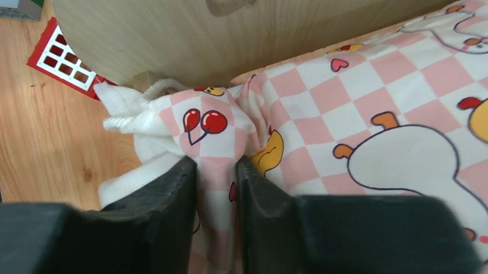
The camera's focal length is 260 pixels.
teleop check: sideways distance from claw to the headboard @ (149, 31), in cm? left 3.3
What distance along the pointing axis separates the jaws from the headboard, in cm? 3.7
